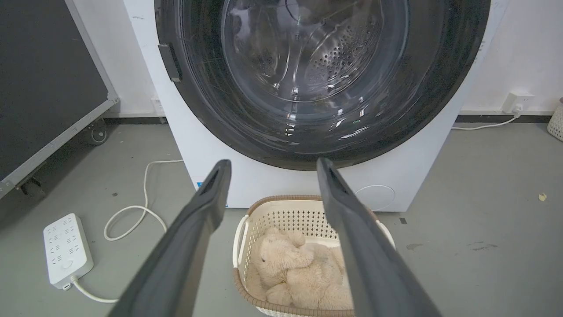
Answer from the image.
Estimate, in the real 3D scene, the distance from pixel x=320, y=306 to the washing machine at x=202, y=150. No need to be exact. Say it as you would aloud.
Forty-two centimetres.
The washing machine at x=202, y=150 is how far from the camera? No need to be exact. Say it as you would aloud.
Fifty-two centimetres.
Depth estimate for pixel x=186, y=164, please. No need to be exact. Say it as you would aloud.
Fifty-five centimetres.
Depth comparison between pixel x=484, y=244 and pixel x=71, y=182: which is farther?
Pixel x=71, y=182.
